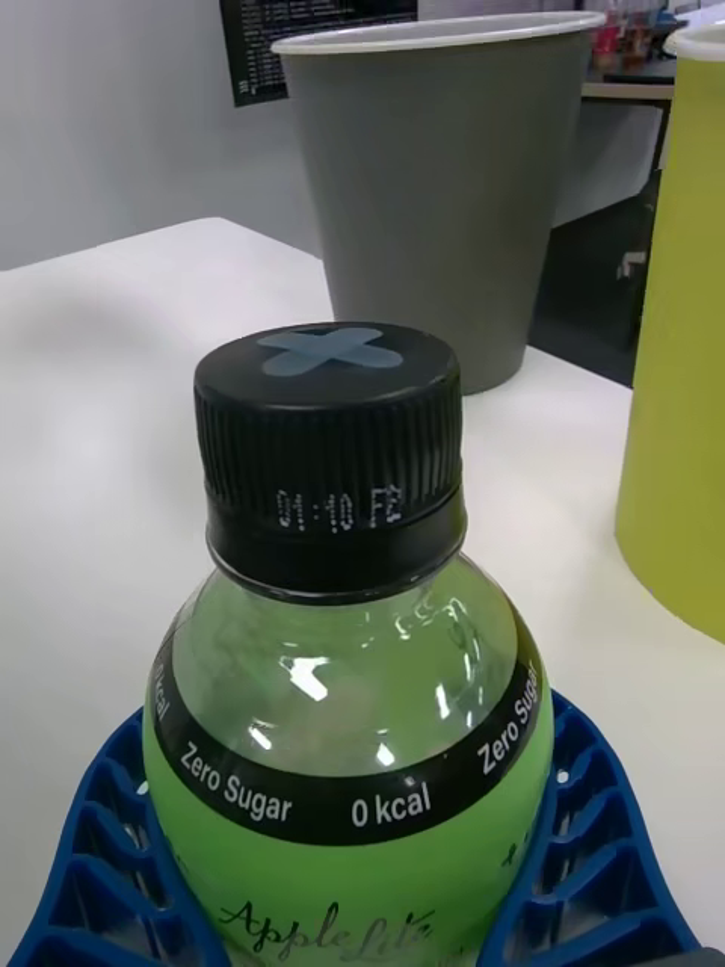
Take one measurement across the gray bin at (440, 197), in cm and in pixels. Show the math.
Actual size ≈ 28.8 cm
Opposite edges: (436, 19), (476, 393)
Apparent size = sqrt((476 - 436)^2 + (393 - 19)^2) = 376 px
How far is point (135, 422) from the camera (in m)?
0.470
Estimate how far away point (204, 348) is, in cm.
56.0
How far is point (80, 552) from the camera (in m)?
0.359
